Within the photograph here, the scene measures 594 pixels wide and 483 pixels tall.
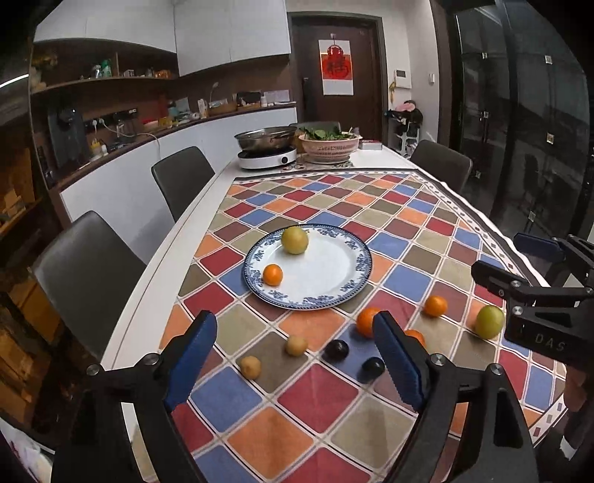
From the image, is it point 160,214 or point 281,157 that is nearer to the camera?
point 281,157

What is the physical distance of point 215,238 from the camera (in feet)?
1.593

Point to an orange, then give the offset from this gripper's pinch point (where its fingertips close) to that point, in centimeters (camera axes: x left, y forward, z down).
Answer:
(273, 274), offset (3.1, 21.1, -0.2)

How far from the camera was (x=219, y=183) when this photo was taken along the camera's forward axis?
31.27 inches

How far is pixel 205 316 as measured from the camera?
104 mm

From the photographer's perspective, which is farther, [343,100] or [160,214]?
[343,100]

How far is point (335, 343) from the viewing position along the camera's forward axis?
0.243 meters

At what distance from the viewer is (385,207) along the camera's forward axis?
0.534 meters

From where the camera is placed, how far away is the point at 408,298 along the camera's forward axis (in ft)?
1.011

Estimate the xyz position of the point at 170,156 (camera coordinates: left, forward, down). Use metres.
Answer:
(0.540, 0.829, -0.421)

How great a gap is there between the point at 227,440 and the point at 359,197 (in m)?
0.598

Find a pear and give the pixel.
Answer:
(294, 240)

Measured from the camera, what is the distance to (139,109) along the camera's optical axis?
1.277 m

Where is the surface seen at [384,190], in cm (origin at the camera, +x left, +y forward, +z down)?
(-26.6, 61.9, -18.3)

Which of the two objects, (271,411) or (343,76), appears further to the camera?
(343,76)

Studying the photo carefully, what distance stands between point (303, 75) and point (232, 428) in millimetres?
2604

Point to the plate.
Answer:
(334,277)

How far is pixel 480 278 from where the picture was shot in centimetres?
11.8

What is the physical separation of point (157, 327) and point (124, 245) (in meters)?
0.580

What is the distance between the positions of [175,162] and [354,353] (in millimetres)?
984
